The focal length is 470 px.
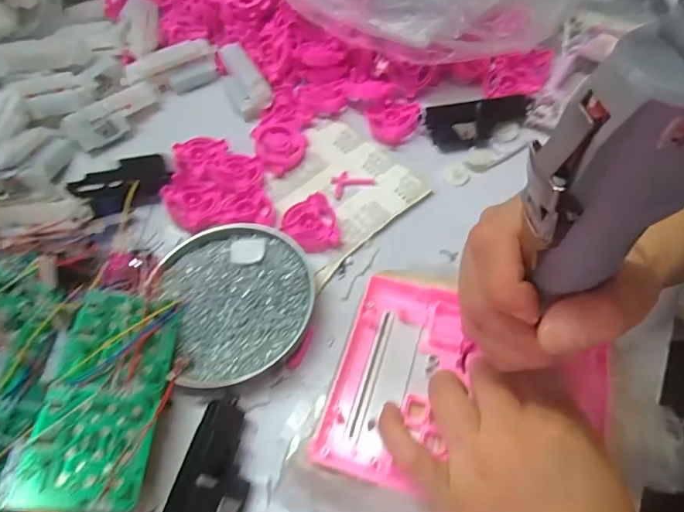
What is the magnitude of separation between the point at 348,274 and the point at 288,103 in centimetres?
21.4

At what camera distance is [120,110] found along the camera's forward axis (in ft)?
1.603

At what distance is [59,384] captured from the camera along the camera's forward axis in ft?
1.003

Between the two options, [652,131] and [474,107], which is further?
[474,107]

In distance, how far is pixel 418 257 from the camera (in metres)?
0.399

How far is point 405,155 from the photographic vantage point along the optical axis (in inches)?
17.95

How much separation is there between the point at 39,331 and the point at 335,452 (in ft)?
0.724

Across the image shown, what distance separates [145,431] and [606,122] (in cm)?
30.8

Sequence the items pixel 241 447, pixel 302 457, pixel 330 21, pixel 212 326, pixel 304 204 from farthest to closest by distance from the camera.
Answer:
pixel 330 21 > pixel 304 204 > pixel 212 326 > pixel 241 447 > pixel 302 457

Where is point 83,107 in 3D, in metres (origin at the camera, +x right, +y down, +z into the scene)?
(-0.265, -0.153, 0.486)

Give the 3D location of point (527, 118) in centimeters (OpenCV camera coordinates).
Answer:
(18.0, -13.3, 45.7)

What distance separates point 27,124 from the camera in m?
0.484

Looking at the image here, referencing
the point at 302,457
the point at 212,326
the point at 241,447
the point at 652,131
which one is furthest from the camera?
the point at 212,326

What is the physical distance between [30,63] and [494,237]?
0.536 meters

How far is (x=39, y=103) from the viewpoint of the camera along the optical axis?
19.06 inches

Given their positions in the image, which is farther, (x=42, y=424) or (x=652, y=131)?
(x=42, y=424)

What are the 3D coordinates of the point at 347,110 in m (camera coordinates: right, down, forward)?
(0.005, -0.151, 0.492)

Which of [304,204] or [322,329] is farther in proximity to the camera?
[304,204]

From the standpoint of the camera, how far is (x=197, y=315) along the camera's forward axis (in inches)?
14.49

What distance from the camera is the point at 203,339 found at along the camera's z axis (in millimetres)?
359

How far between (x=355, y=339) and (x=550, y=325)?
0.165 meters

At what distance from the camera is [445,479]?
227 millimetres
